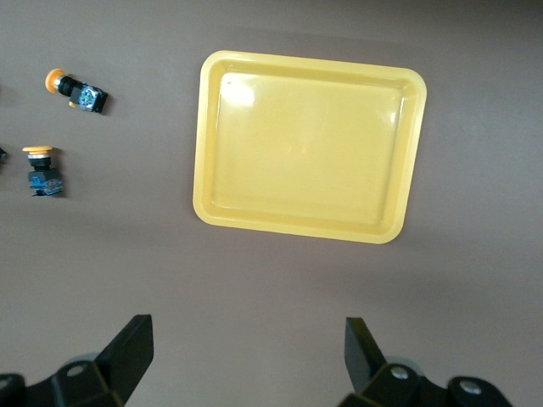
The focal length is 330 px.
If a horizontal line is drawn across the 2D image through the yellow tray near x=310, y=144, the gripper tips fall below it.
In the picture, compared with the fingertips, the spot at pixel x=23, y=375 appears lower.
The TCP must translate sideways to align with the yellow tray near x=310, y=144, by 7.2 cm to the right.
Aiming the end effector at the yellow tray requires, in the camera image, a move up.
